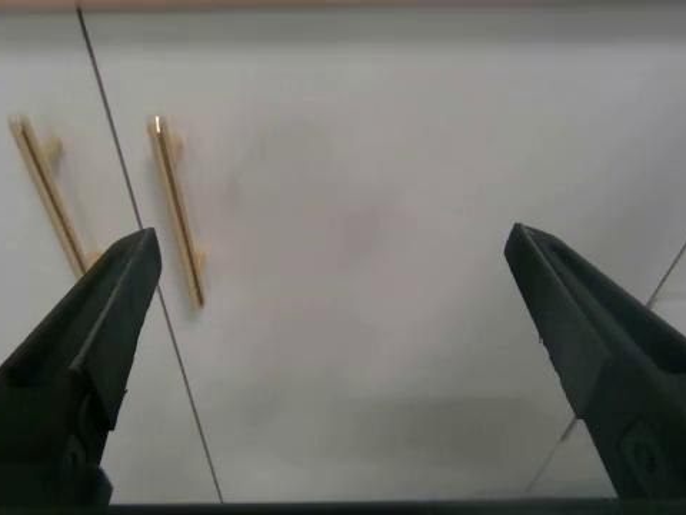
From the look of it, the spot at pixel (619, 455) is 4 in from the camera.
The depth of the spot at pixel (508, 30) is 10 in.
Measured from the camera, the spot at pixel (463, 455) is 23 in away.
